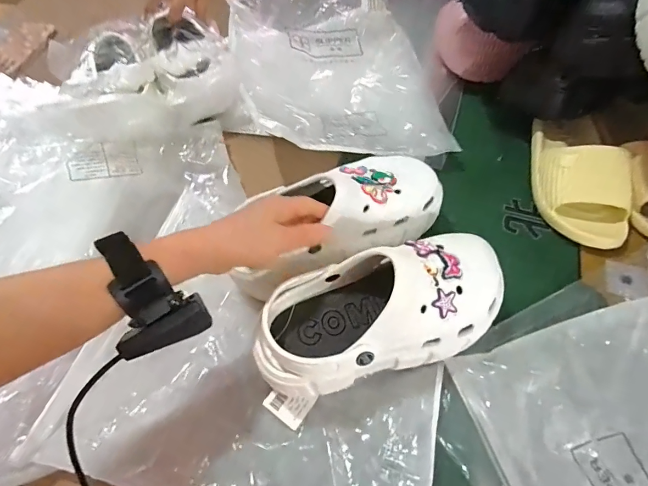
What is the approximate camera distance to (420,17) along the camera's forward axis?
70.6 cm

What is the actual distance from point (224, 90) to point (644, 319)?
1.949ft

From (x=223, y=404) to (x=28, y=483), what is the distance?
0.185m

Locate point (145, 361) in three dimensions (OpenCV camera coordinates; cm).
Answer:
(-18.4, 12.2, 41.1)

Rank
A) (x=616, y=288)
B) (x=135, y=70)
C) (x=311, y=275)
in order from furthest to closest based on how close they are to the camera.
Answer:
(x=135, y=70) → (x=616, y=288) → (x=311, y=275)

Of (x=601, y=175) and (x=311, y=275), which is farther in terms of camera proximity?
(x=601, y=175)

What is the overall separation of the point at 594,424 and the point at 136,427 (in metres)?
0.422

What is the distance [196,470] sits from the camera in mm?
348

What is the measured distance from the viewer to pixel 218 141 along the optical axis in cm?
57.9

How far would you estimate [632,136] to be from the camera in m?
0.520

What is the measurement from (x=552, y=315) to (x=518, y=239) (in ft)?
0.356

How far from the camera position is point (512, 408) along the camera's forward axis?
1.187 feet

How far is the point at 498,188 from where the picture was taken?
53.3 centimetres

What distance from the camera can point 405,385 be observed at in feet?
1.264

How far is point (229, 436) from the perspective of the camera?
36.4 cm

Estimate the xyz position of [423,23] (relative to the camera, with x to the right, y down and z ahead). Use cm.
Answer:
(17.4, -38.5, 69.9)

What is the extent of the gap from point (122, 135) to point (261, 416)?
0.419 metres

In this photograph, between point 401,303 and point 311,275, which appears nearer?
point 401,303

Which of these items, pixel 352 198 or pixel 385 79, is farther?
pixel 385 79

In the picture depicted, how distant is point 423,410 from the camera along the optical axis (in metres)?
0.363

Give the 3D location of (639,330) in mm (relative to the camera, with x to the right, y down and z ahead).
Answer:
(324, 90, 408)

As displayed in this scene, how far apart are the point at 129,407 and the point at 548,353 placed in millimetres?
414

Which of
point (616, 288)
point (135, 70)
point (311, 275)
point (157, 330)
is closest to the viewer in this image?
point (157, 330)
